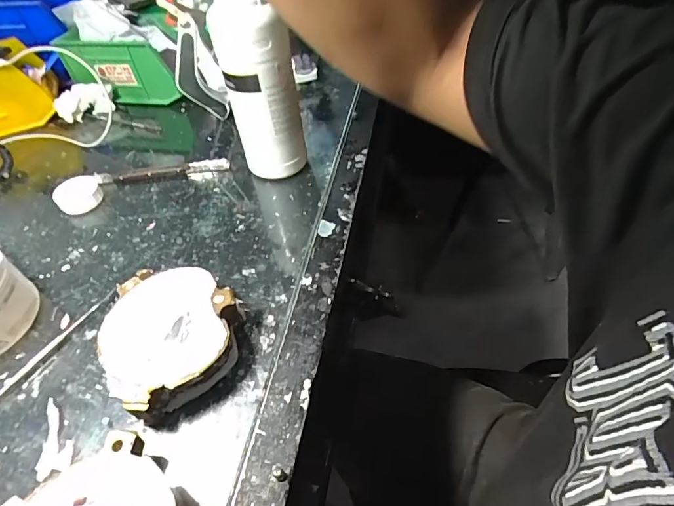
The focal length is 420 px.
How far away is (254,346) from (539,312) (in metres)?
1.058

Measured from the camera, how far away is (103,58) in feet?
1.907

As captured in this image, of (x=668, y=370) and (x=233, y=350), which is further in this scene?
(x=233, y=350)

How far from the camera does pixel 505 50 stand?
232mm

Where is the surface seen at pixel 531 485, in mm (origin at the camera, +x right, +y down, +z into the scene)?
(129, 154, 279)

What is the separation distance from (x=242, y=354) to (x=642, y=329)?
25.8cm

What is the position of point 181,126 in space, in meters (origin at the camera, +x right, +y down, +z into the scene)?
(-0.233, -0.189, 0.629)

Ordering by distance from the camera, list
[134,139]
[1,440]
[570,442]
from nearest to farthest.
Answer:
[570,442] < [1,440] < [134,139]

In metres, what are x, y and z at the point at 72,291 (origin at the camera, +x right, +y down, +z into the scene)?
(-0.240, 0.035, 0.381)

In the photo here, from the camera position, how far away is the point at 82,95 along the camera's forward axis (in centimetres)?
58.1

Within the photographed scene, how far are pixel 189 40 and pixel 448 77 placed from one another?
34.1 centimetres

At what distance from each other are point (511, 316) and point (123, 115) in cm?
104.4

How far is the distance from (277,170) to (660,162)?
1.108ft

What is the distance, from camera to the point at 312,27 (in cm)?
24.9

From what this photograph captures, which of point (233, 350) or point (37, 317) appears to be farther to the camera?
point (37, 317)

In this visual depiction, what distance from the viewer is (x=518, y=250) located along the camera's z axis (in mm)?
1376

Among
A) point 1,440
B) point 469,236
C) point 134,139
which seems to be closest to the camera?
point 1,440

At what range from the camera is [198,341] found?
0.303 m

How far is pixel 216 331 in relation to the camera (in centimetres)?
30.6

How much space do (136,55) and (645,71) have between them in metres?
0.583

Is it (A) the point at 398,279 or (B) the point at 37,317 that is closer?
(B) the point at 37,317

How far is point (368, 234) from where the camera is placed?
4.391 ft

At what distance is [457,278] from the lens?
1.409 metres
